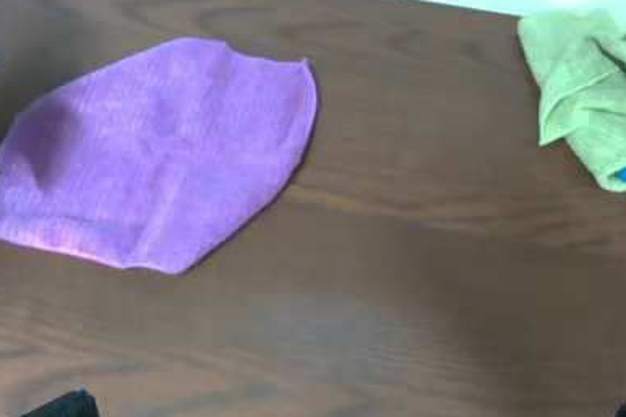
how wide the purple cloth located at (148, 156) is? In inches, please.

Around 11.0 in across.

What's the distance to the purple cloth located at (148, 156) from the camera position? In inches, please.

Somewhere near 20.8 in.

